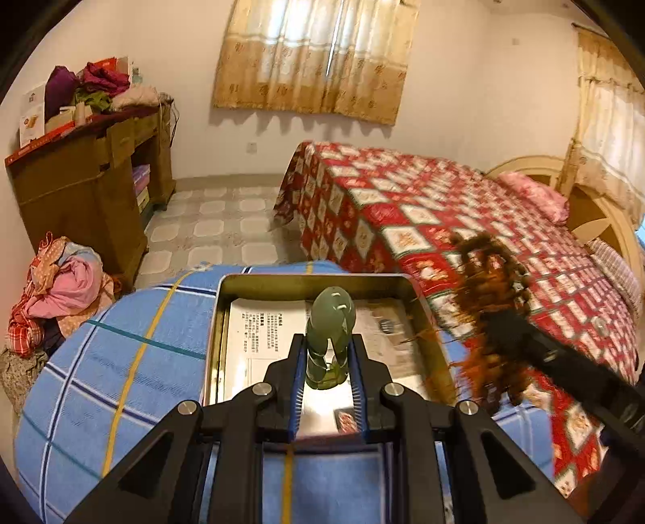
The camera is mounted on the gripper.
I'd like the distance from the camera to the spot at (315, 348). 0.106 m, roughly.
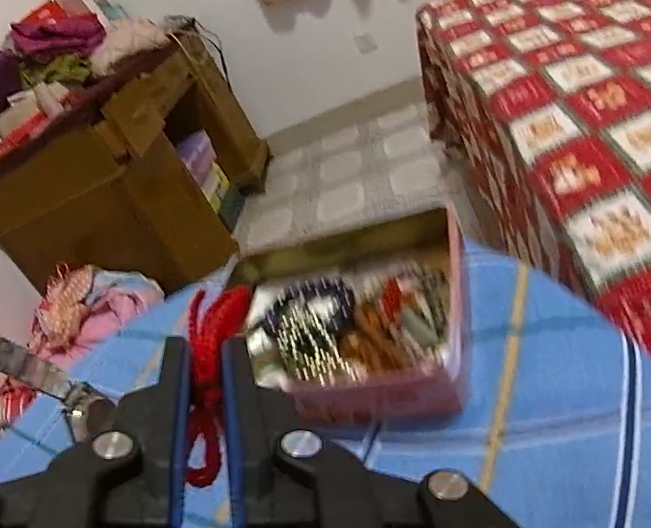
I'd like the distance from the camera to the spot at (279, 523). 0.069 m, roughly.
